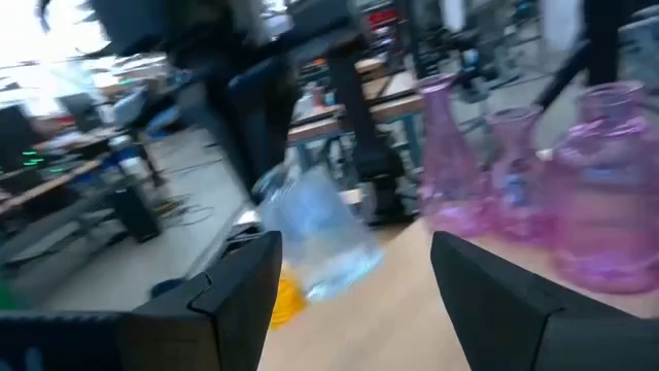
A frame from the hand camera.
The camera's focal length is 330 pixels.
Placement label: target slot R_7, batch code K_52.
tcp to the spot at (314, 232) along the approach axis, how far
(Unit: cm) Still 8.6 cm.
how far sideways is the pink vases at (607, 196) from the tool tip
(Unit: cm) Approximately 15.2 cm right.
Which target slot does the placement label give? R_7
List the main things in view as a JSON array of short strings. ["pink glass vases", "clear cup", "yellow object", "black robot arm", "gripper fingers", "wooden tabletop", "workbenches"]
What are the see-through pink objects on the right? Glass vases or bottles
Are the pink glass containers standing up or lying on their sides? They are standing upright.
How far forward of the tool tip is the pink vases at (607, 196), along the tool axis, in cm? Approximately 8.5 cm.
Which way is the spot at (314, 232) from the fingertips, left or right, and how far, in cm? My estimate is 2.1 cm left.
